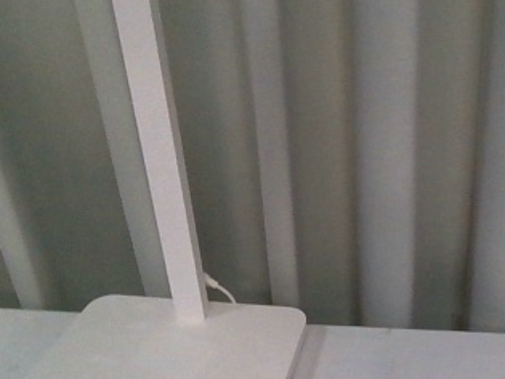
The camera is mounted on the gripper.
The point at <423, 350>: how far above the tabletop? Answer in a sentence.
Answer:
It's 0 mm up.
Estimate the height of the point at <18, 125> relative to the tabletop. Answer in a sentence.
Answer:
Its height is 154 mm.
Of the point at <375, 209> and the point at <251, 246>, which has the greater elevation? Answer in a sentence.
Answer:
The point at <375, 209> is higher.
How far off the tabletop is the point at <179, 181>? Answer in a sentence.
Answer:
Its height is 146 mm.
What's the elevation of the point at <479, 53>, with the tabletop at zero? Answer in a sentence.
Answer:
Its height is 221 mm.
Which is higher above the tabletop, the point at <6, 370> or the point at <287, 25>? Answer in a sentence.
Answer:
The point at <287, 25> is higher.
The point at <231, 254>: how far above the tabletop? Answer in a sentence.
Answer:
Its height is 30 mm.
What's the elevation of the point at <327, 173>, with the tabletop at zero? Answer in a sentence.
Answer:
It's 117 mm up.
